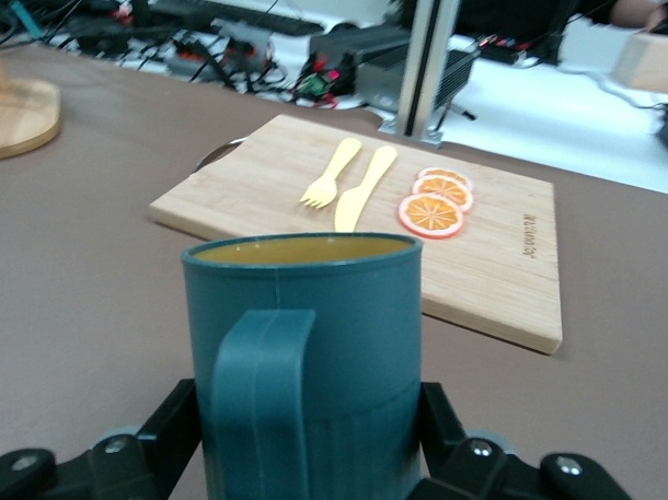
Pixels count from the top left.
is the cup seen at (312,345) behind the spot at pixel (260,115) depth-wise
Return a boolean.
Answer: False
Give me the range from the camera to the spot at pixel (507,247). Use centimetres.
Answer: 35.0 cm
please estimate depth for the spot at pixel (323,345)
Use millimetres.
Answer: 106 mm
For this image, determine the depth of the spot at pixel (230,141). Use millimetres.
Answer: 491 mm
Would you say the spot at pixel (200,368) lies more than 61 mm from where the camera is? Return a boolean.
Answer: True
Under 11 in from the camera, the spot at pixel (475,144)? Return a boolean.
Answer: False
